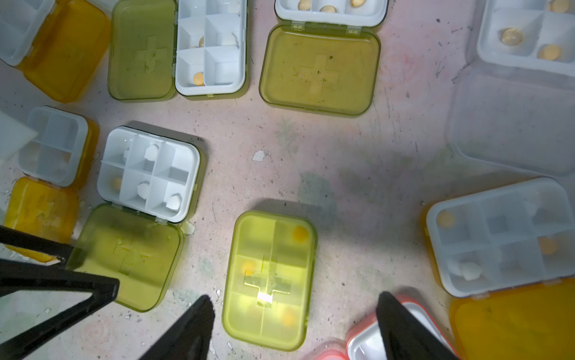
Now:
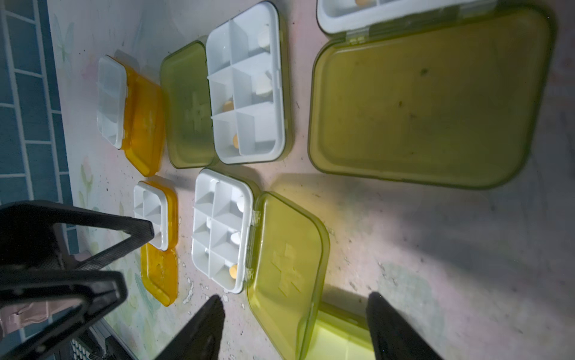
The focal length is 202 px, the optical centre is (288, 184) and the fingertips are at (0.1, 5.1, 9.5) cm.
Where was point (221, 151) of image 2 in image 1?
[180, 84]
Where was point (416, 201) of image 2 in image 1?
[324, 129]
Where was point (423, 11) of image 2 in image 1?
[332, 22]
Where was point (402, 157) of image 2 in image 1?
[318, 103]
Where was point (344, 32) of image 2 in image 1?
[290, 20]
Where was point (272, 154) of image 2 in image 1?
[233, 87]
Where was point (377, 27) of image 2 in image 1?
[309, 24]
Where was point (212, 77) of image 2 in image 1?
[182, 22]
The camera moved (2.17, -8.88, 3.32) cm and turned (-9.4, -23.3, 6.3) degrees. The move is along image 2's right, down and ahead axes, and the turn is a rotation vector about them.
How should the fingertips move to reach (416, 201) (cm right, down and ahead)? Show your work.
In image 1: (324, 129)
Lens distortion: small
Without the rotation = (324, 129) rotated by (9.4, 23.3, -6.3) degrees = (417, 67)
Parallax in y = 67 − 201 = -134 px
Pixels from centre = 67 − 184 = -117 px
Depth = (focal length × move down − pixels from centre × move ahead) ÷ parallax = (202 × (-8.88) − (-117) × 3.32) ÷ (-134) = (-1793.76 − (-388.44)) ÷ (-134) = -1405.32 ÷ (-134) = 10.5 cm
Right of the camera = (x − centre x) × depth ÷ focal length = (416 − 288) × 10.5 ÷ 202 = 6.7 cm
Down from the camera = (y − centre y) × depth ÷ focal length = (201 − 184) × 10.5 ÷ 202 = 0.9 cm
From the fingertips = (right, down, depth) − fingertips = (6.7, 0.9, 10.5) − (0.1, 5.1, 9.5) = (6.6, -4.2, 1.0) cm
If I closed now, would that point be between the fingertips? no
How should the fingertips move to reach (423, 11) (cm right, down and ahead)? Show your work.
In image 1: (332, 22)
Lens distortion: small, but non-square pixels can throw off triangulation
Depth ≈ 9.3 cm
Right of the camera ≈ 6.2 cm
Down from the camera ≈ -7.5 cm
From the fingertips = (right, down, depth) − fingertips = (6.2, -7.5, 9.3) − (0.1, 5.1, 9.5) = (6.1, -12.6, -0.2) cm
If I closed now, would that point be between the fingertips? no
